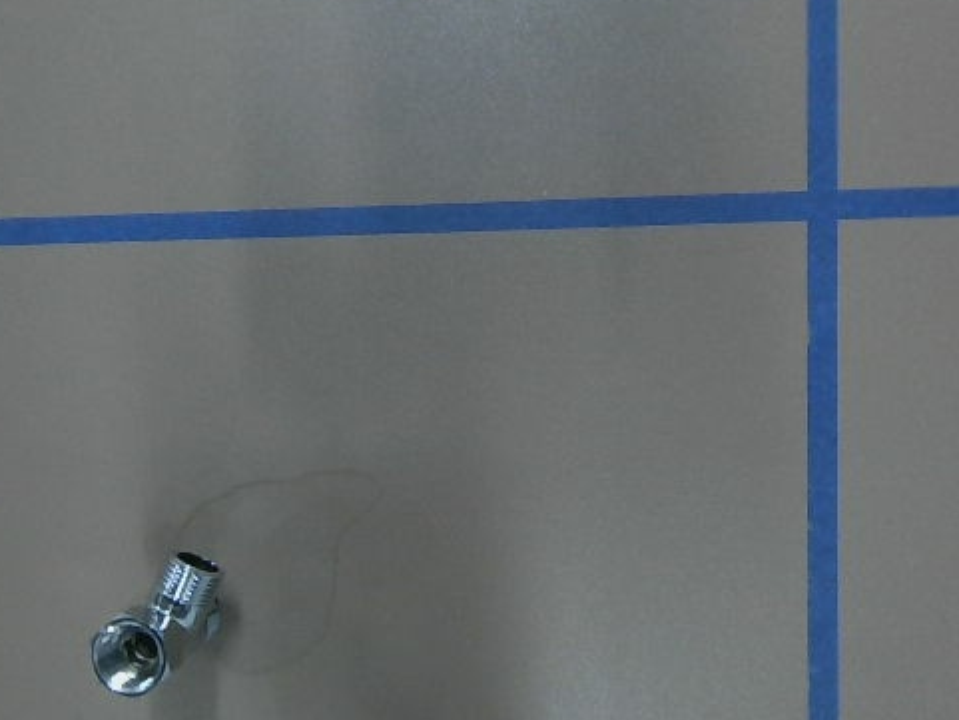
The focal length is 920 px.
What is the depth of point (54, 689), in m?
0.347
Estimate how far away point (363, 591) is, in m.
0.335
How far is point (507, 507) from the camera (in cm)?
32.9
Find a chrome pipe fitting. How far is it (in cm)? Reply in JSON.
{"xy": [146, 641], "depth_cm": 30.1}
